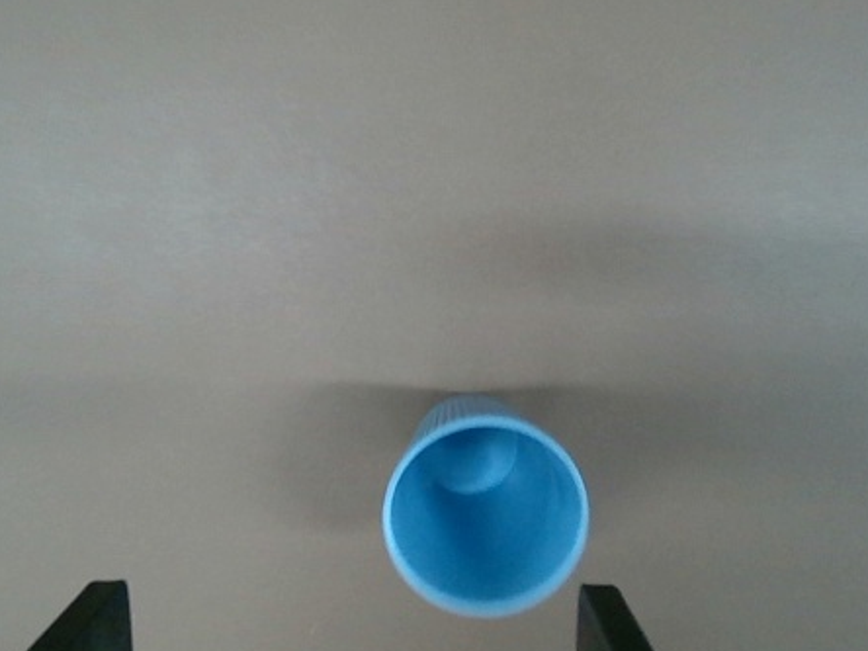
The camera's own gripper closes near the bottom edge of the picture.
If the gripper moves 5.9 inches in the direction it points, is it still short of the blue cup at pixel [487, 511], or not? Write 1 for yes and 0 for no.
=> 1
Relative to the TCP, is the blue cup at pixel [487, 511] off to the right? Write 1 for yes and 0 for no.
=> 1
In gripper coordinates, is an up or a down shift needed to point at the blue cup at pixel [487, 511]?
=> down
